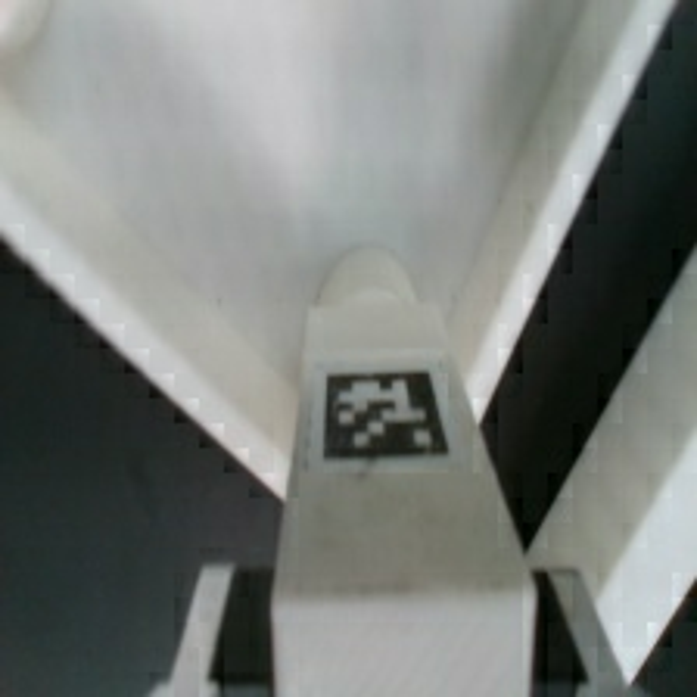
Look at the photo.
Question: Find the distance between the spot at column 331, row 203 and the camera. Measure in centimetres. Round it.
Answer: ~14 centimeters

Question: Estimate depth: the spot at column 247, row 94. Measure in centimetres. Round it.
Answer: ~14 centimeters

Question: Report the depth value at the spot at column 427, row 617. Measure in centimetres. Round it.
Answer: ~6 centimeters

Question: What distance is there between the spot at column 486, row 262 and the spot at column 247, row 94? Measure in centimetres. Round it.
Answer: ~7 centimeters

Question: How far is the spot at column 486, row 262 from where the picture was taken? Measure in centimetres. Round it.
Answer: ~14 centimeters

Question: The spot at column 496, row 399 is less than 30 centimeters from camera, true?
Answer: yes

